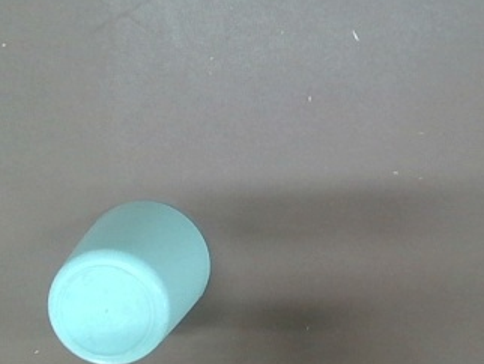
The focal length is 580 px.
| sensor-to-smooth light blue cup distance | 261 mm |
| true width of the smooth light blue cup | 61 mm |
